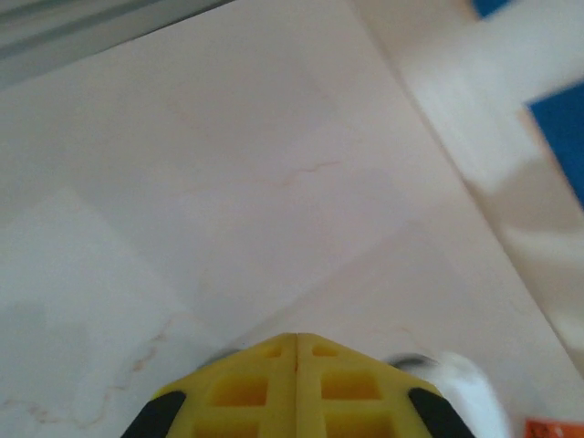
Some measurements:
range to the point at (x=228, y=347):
0.292 m
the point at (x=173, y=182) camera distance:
0.296 m
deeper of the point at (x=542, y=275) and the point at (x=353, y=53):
The point at (x=542, y=275)
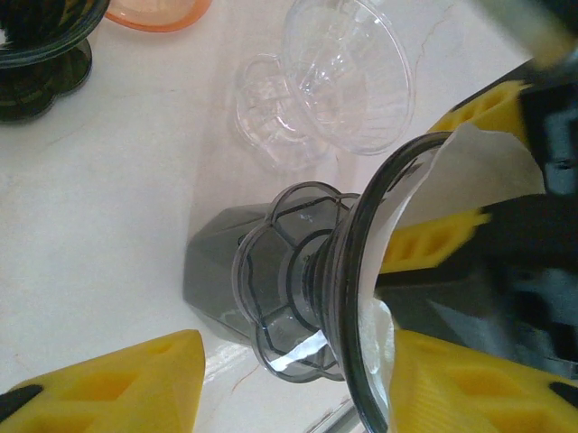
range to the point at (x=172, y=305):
0.227 m
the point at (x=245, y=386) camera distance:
0.248 m
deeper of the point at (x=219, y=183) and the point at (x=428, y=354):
The point at (x=219, y=183)
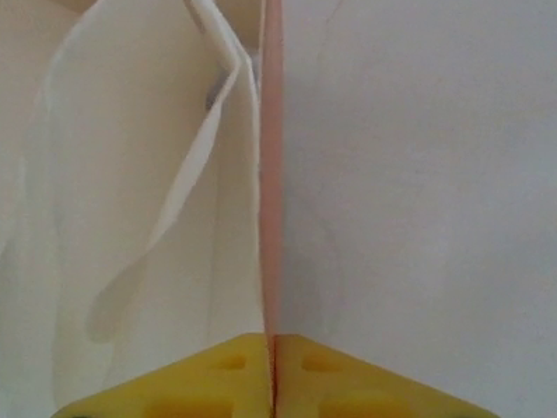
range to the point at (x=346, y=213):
0.194 m
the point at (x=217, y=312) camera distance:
0.187 m
